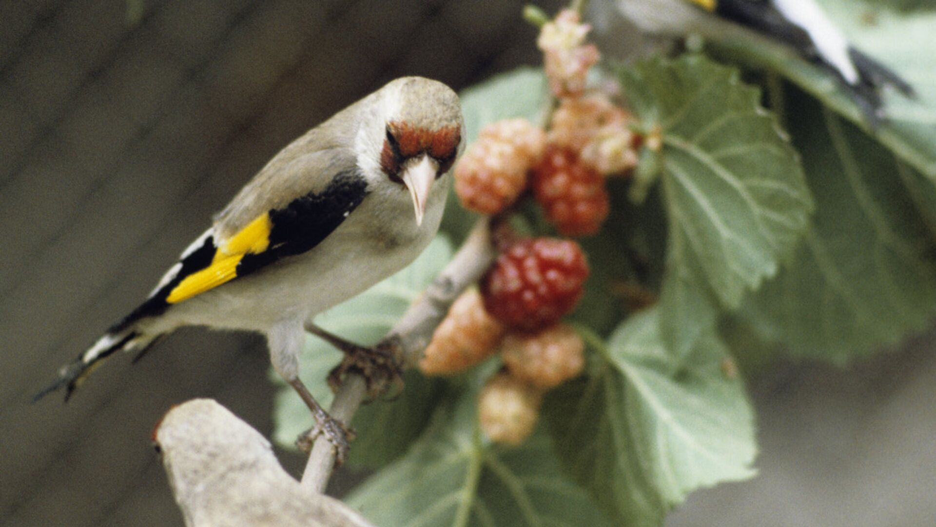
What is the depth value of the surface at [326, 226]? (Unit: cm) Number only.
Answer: 29.6
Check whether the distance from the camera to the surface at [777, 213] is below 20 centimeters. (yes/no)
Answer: No.
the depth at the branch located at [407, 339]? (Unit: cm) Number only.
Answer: 30.5
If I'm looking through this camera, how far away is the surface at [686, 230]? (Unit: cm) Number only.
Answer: 33.0
